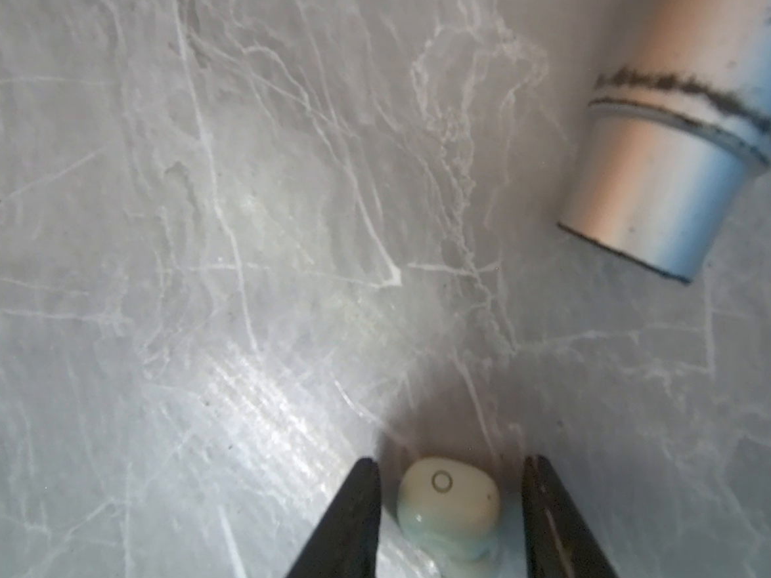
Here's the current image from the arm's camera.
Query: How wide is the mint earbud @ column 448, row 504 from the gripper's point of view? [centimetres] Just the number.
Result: 2.2
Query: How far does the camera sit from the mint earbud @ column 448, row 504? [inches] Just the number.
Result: 3.5
